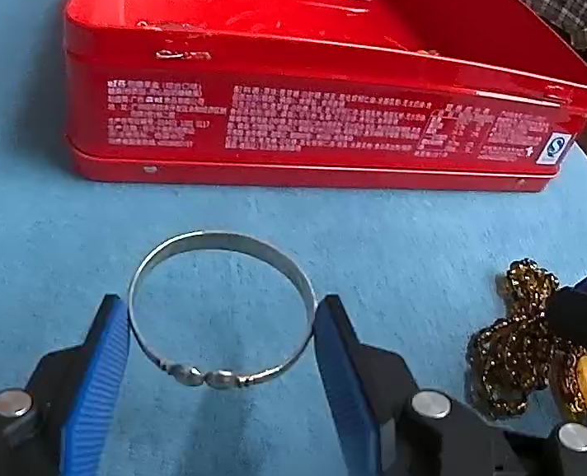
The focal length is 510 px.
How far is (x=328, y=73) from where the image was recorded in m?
0.172

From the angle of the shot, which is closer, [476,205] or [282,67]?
[282,67]

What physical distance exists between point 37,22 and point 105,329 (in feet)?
0.826

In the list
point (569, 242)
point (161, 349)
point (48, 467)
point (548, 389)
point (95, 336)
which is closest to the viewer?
point (48, 467)

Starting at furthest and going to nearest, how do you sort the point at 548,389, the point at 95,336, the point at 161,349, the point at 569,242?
the point at 569,242 > the point at 548,389 > the point at 161,349 > the point at 95,336

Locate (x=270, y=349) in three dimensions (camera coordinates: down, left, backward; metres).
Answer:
(0.036, 0.007, -0.162)

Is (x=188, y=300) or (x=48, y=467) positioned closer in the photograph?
(x=48, y=467)

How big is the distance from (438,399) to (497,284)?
13.6cm

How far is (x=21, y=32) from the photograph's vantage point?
0.829ft

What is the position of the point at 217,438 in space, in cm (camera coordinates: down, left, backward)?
(5.8, 2.0, -13.7)

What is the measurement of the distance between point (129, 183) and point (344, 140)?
0.087 metres

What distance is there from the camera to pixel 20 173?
18.2 cm

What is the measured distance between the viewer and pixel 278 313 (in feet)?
0.561

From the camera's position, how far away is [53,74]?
230mm

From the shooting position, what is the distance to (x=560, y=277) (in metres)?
0.215

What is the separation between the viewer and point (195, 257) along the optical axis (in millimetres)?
177

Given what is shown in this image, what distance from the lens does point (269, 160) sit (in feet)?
0.646

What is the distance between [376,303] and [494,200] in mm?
100

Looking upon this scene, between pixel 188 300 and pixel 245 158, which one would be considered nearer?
pixel 188 300

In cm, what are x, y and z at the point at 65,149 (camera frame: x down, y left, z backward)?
(-3.7, 9.6, -19.7)

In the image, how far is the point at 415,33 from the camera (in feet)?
1.166

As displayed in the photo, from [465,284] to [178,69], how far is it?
0.449 feet

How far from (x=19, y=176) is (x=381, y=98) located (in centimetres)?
14.6
